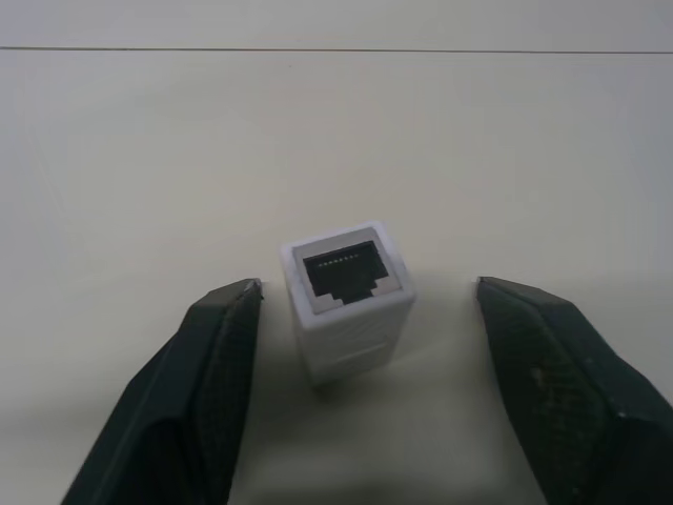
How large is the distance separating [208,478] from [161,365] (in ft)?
0.06

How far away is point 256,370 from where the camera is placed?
0.310 ft

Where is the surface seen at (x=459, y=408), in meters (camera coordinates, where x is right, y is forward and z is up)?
(0.027, 0.091, -0.034)

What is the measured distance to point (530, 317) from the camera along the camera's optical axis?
0.244 ft

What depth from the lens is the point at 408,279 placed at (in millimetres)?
79

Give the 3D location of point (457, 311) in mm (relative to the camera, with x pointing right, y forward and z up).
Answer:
(30, 103, -14)

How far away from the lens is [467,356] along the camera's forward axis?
97 millimetres

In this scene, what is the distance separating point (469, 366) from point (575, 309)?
3.2 cm

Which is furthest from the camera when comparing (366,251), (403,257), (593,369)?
(403,257)

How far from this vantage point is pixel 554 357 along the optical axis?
67 millimetres

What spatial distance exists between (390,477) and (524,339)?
3.9 cm

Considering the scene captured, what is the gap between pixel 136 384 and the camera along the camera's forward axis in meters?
0.06

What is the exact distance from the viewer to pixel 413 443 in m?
0.09

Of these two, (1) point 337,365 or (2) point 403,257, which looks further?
(2) point 403,257

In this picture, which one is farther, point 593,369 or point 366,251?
point 366,251

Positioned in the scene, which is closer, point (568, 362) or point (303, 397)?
point (568, 362)

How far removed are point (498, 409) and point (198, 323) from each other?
66 millimetres

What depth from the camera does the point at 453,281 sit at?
4.18 inches

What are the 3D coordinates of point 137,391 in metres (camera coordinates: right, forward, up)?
(-0.030, 0.061, -0.021)

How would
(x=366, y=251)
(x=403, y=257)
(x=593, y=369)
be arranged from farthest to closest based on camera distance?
(x=403, y=257)
(x=366, y=251)
(x=593, y=369)

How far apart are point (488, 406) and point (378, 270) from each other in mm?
41

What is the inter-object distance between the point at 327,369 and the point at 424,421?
24mm

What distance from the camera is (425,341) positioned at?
0.325 ft
